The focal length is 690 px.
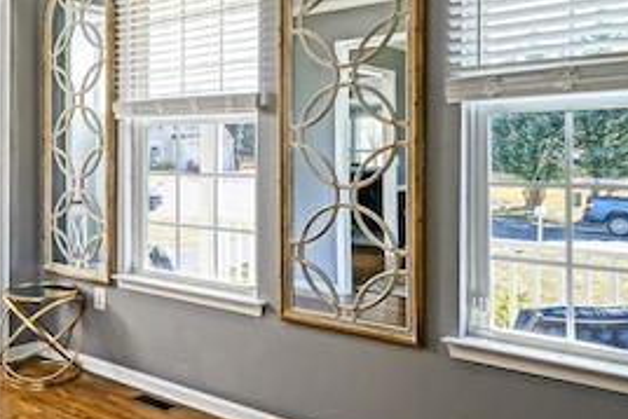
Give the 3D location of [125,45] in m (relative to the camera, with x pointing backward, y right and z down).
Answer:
(-3.56, -1.01, -0.89)

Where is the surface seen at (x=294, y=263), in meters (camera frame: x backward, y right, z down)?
(-3.06, -0.11, 0.23)

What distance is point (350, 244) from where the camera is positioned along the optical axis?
293 centimetres

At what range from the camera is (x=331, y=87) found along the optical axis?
2.87m

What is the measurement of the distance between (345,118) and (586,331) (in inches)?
43.8

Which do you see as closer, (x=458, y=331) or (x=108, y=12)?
(x=458, y=331)

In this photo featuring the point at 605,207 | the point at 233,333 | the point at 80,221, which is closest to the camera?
the point at 605,207

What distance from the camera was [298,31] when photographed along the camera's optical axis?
9.75 ft

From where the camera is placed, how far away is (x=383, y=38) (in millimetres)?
2743

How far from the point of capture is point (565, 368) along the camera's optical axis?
2.48m

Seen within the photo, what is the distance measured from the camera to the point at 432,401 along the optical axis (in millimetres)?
2744

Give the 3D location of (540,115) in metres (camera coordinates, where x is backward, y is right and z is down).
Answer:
(-2.59, 0.74, -0.33)

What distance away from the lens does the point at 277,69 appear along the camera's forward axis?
9.96 ft

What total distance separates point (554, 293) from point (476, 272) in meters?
0.24

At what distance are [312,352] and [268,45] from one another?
1.34 m

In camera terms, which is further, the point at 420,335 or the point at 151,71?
the point at 151,71

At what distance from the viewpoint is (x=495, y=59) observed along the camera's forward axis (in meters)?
2.57

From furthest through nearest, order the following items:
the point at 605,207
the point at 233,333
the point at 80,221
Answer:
the point at 80,221 → the point at 233,333 → the point at 605,207

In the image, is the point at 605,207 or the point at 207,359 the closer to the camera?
the point at 605,207

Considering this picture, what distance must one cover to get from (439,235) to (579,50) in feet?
2.51

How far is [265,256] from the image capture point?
3.15 m

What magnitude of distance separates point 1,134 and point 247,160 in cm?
161

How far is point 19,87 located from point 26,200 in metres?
0.69
